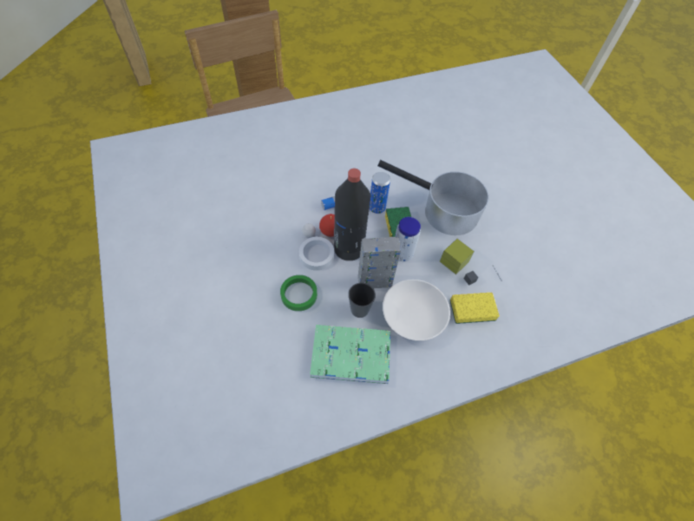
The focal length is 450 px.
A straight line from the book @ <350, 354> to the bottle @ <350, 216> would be 13.3in long.
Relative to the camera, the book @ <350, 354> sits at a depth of 43.1in.
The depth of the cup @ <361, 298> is 46.4in.
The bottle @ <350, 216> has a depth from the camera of 43.0in.
